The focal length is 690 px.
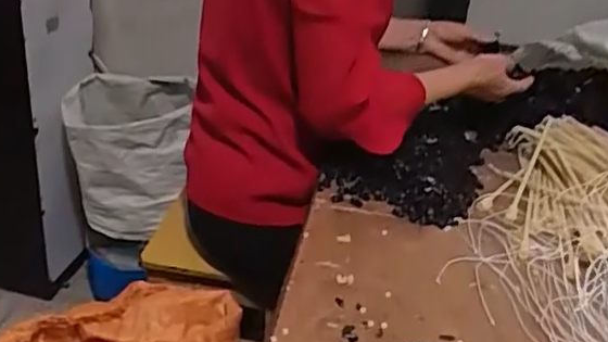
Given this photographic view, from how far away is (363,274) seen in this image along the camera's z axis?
703 millimetres

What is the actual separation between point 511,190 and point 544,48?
1.332 ft

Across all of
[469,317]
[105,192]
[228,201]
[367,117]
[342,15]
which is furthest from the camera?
[105,192]

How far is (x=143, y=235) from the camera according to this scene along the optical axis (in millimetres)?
1381

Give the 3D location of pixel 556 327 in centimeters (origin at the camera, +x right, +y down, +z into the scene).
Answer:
(24.0, 14.8, 65.8)

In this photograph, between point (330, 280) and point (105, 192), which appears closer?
point (330, 280)

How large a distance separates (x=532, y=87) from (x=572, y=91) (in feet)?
0.20

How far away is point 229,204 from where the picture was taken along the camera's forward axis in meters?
0.96

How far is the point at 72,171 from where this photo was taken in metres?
1.35

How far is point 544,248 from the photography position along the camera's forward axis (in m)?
0.77

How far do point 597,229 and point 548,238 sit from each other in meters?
0.05

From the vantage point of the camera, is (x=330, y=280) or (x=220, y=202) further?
(x=220, y=202)

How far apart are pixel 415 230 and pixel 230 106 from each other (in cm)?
27.8

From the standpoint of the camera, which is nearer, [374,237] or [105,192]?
[374,237]

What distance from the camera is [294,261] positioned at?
0.71 m

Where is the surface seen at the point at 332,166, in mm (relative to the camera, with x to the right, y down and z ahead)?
(38, -6, 901)

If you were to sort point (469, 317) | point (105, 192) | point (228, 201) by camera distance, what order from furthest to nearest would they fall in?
point (105, 192)
point (228, 201)
point (469, 317)

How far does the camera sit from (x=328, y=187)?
865 mm

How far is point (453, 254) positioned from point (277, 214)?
0.27m

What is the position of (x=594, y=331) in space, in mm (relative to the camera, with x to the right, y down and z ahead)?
(276, 153, 658)

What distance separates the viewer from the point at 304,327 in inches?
24.63

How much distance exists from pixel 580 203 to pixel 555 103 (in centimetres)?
28.7

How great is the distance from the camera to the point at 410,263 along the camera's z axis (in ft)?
2.41
